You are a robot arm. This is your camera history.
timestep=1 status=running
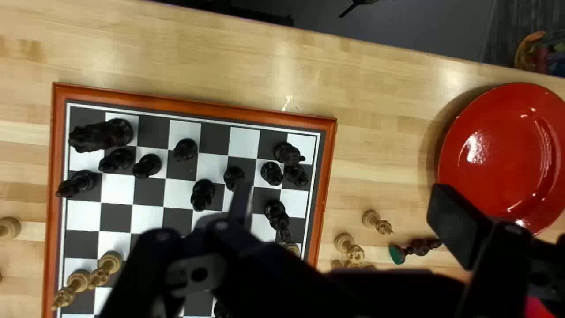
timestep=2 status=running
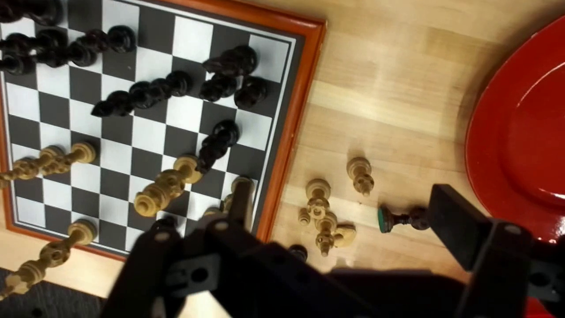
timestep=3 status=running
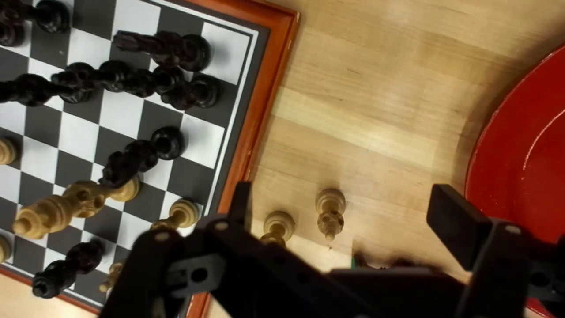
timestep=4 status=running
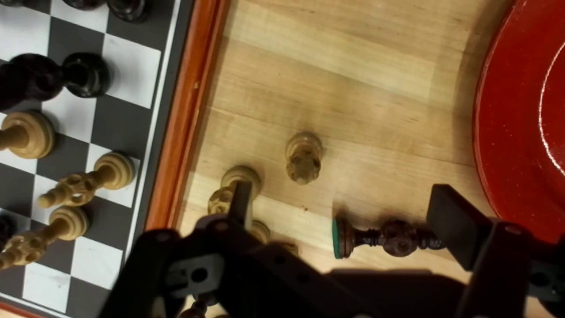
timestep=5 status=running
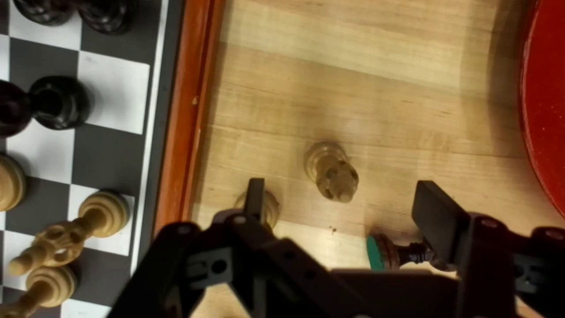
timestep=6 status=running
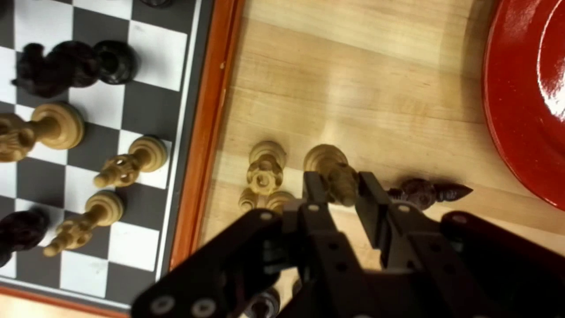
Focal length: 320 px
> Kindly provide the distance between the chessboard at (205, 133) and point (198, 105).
22 millimetres
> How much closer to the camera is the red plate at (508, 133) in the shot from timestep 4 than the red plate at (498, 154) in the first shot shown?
320 millimetres
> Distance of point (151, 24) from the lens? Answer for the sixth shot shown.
223 millimetres
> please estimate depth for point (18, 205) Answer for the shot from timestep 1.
426 millimetres
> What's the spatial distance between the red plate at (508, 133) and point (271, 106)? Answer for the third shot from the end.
155 millimetres
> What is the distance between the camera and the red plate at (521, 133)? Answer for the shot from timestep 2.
340 millimetres
